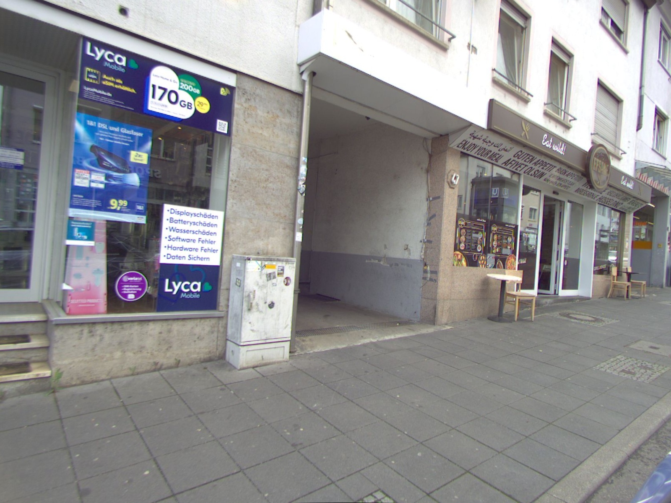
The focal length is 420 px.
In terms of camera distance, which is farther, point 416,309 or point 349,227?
point 349,227

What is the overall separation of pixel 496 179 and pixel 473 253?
289 centimetres

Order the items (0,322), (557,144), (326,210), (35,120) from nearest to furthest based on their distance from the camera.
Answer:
(0,322)
(35,120)
(557,144)
(326,210)

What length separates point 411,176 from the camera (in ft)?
23.5

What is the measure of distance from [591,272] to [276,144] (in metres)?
9.78

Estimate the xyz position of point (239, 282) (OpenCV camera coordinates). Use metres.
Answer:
(-0.97, 0.30, 4.27)

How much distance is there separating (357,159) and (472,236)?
2.73 metres

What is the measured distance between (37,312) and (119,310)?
666 millimetres

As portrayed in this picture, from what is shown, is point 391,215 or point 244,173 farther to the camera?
point 391,215

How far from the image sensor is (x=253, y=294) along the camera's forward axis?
4168mm

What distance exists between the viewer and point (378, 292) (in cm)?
765

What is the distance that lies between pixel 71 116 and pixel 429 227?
502 centimetres

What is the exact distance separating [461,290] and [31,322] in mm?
5815

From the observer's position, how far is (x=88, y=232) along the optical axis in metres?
3.88

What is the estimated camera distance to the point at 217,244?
436 centimetres

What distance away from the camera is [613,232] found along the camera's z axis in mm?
11559

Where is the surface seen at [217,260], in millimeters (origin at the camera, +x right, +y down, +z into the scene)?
(-1232, 89, 4381)

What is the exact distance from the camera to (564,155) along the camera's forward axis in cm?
803

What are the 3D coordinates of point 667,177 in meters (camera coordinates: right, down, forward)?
(11.57, -2.50, 14.15)

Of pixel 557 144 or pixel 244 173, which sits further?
pixel 557 144

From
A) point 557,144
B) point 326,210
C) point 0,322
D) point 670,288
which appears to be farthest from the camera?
point 670,288

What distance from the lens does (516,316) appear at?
7.35 metres

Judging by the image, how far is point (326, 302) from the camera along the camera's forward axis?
25.8ft
